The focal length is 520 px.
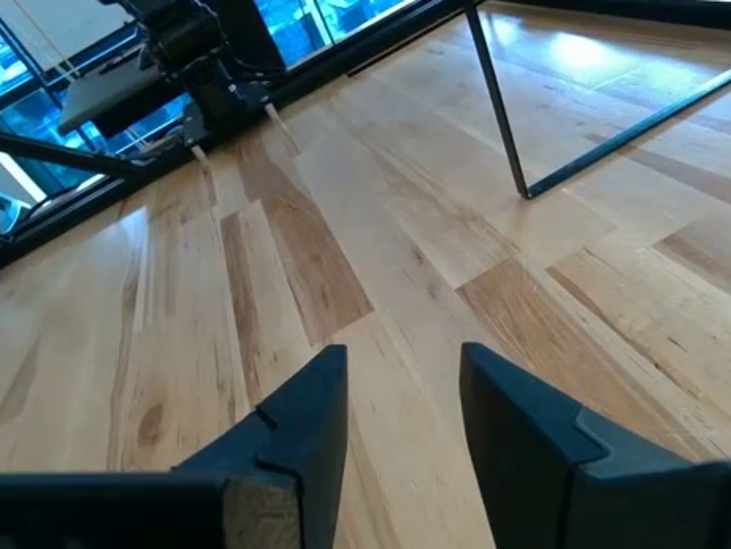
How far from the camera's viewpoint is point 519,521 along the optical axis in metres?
0.08

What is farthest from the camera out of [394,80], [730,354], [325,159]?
[394,80]

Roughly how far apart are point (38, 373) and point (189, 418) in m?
0.20

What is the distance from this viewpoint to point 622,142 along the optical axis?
0.33 meters

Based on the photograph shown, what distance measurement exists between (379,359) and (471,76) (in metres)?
0.34

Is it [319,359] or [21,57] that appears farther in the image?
[21,57]

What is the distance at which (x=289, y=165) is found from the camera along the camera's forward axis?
52.1 centimetres

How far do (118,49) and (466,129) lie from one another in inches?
121.06

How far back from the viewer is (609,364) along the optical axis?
219 millimetres

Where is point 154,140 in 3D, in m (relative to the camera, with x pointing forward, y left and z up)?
(0.768, 0.317, 0.202)

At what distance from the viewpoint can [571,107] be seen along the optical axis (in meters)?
0.38

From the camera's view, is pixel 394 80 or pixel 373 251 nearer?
pixel 373 251

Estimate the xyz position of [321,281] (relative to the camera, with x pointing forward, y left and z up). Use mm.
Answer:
(350, 30, -5)

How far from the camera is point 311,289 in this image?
1.140 ft

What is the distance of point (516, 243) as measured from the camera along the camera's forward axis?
0.982 feet

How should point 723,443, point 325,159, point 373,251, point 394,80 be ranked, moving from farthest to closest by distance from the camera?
point 394,80 > point 325,159 > point 373,251 > point 723,443

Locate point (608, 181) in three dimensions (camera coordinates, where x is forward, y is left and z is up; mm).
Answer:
(306, -143, 55)

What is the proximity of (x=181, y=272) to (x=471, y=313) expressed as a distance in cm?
27.7

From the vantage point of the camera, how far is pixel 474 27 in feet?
0.87

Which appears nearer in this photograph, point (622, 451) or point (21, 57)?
point (622, 451)

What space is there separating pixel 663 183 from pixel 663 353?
11.8 centimetres

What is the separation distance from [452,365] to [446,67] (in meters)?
0.40

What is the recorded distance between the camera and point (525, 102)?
41.9 cm
